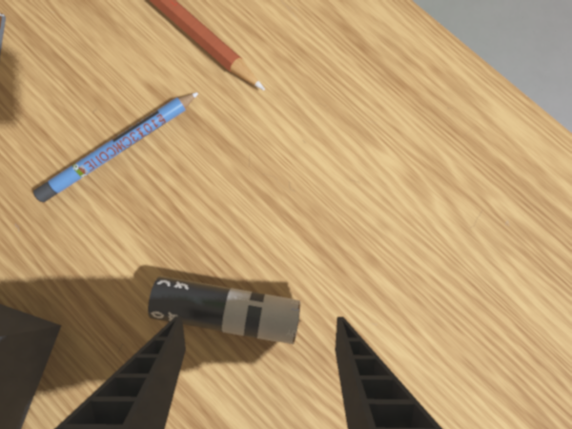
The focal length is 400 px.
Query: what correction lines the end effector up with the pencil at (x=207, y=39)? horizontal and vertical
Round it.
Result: left 3 cm; up 12 cm
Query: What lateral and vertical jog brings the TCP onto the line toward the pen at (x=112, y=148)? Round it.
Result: left 8 cm; up 7 cm
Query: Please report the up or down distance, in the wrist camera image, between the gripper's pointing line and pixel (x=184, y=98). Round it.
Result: up 9 cm
